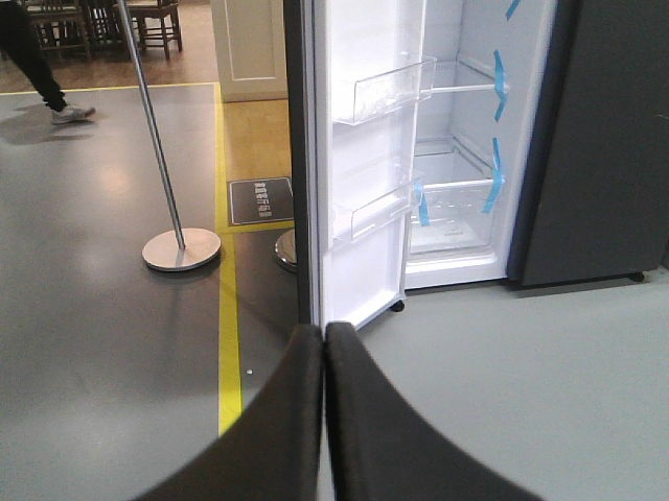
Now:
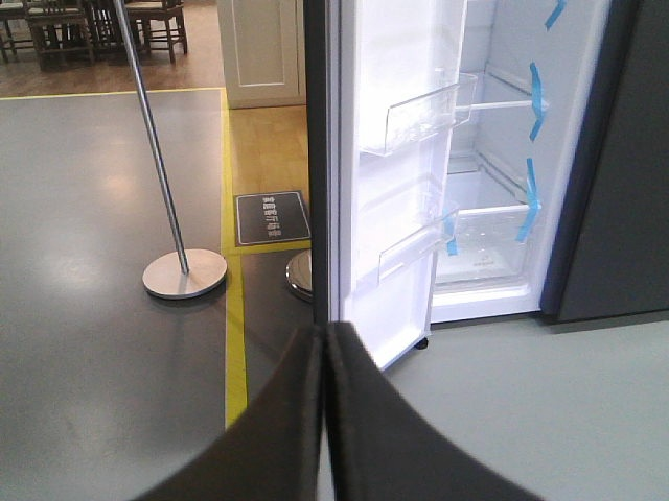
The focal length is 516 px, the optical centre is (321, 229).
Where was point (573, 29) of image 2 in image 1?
[528, 19]
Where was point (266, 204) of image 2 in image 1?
[257, 188]
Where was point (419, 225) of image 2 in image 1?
[389, 190]
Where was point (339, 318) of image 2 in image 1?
[319, 278]
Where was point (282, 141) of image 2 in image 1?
[274, 132]
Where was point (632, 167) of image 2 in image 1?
[582, 142]
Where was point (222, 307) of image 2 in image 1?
[216, 278]
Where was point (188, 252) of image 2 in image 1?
[185, 230]
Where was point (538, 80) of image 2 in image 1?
[501, 66]
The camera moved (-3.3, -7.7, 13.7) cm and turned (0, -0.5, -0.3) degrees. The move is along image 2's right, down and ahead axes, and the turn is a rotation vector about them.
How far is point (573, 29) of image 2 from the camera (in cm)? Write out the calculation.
Match in image 1: (528, 19)
Lens distortion: small
Corrected for the turn = (528, 19) rotated by (0, 0.5, 0.3) degrees = (534, 19)
Shift in x = 534 - 573 = -39 px
Pixels from centre = 534 - 321 = 213 px
Depth = (focal length * move right - pixels from centre * move ahead) / shift = (516 * (-3.3) - 213 * 13.7) / (-39) = (-1702.8 - 2918.1) / (-39) = -4620.9 / (-39) = 118.5 cm
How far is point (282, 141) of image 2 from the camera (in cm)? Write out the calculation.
Match in image 1: (274, 132)
Lens distortion: small
Corrected for the turn = (274, 132) rotated by (0, 0.5, 0.3) degrees = (279, 132)
Shift in y = 132 - 141 = -9 px, too small to triangulate
Depth ≈ 287.9 cm
